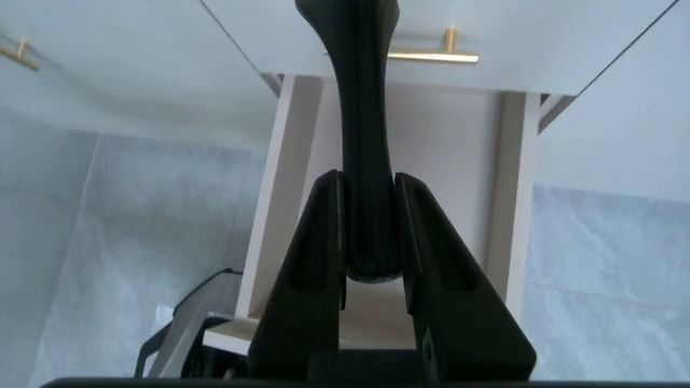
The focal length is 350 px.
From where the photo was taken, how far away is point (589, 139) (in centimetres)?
49.5

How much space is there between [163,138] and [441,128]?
78.0 cm

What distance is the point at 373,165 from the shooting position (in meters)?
0.123

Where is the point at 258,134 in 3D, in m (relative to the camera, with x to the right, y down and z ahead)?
(-0.184, -0.127, 0.762)

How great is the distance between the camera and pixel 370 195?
11.9 cm

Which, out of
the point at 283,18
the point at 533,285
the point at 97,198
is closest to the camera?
the point at 283,18

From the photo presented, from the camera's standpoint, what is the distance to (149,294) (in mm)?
1068

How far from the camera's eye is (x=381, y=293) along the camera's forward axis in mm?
566

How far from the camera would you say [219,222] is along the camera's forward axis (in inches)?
41.05

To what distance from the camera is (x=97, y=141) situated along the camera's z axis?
1.122 m

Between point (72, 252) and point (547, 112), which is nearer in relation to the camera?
point (547, 112)

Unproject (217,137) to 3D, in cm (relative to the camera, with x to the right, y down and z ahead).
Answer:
(-30.9, -13.7, 86.5)

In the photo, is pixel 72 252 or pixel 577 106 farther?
pixel 72 252

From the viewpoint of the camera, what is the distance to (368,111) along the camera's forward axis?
0.128 m

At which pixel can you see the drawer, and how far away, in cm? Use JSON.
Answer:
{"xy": [275, 194], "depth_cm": 50.3}

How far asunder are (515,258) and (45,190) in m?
1.233

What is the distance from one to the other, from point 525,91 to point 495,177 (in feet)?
0.546

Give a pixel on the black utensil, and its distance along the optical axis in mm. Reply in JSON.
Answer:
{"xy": [364, 129], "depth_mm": 126}

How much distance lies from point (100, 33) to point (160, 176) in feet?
2.423
